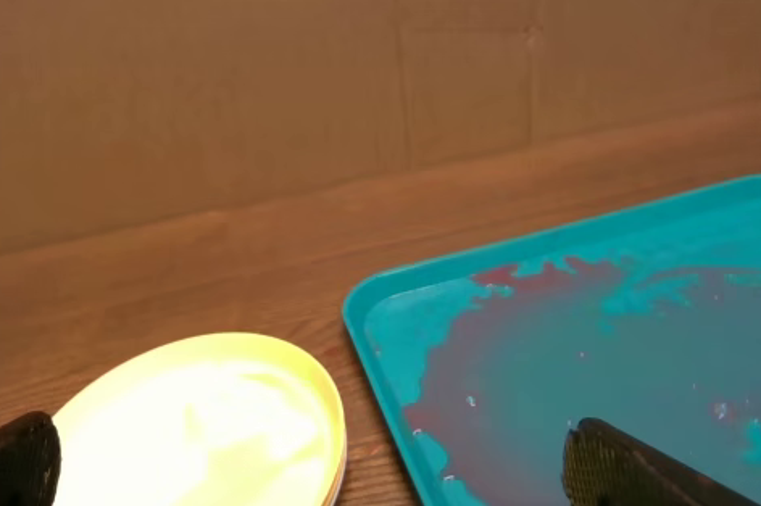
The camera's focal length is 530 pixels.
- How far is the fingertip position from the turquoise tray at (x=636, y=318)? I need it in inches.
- 12.6 in
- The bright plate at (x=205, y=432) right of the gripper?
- no
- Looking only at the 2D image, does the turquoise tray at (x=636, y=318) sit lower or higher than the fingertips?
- higher
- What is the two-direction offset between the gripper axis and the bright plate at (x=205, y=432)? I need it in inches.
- 2.5 in left and 6.4 in down
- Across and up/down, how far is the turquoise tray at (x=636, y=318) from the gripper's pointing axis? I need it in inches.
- 8.2 in right and 4.4 in down
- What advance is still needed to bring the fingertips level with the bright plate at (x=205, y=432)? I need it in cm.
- 16.6 cm
